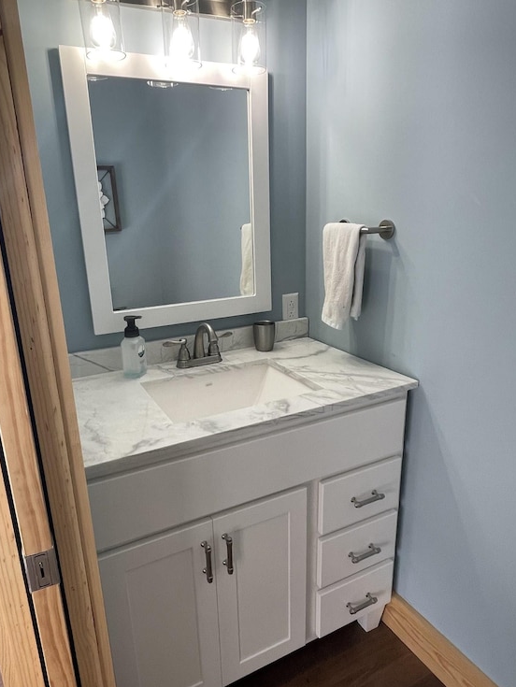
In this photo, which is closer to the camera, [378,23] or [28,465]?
[28,465]

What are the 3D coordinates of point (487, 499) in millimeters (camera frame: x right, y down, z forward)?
(578, 394, 1218)

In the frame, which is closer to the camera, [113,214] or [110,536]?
[110,536]

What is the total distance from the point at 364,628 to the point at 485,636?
426 mm

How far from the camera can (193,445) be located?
3.45 feet

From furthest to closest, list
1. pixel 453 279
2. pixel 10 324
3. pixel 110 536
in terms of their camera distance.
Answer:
1. pixel 453 279
2. pixel 110 536
3. pixel 10 324

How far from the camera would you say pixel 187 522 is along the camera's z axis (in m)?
1.11

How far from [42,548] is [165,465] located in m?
0.41

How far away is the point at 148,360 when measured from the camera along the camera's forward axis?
61.4 inches

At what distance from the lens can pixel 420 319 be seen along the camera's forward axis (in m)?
1.34

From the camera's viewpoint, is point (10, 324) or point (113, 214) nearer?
point (10, 324)

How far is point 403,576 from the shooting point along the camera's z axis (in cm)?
155

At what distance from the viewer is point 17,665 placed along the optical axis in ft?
2.33

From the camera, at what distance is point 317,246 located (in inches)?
67.9

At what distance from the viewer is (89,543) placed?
711 mm

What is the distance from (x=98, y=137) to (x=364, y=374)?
102cm

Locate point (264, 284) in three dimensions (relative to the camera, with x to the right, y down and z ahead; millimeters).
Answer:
(21, -207, 1702)

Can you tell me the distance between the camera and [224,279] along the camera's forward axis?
5.39 ft

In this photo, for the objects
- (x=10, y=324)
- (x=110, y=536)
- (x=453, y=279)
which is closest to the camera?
(x=10, y=324)

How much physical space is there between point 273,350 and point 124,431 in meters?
0.72

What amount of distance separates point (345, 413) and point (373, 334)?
36 cm

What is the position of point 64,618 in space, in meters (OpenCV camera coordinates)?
(-0.29, 0.41, 0.70)

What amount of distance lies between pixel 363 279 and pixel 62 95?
0.99 m
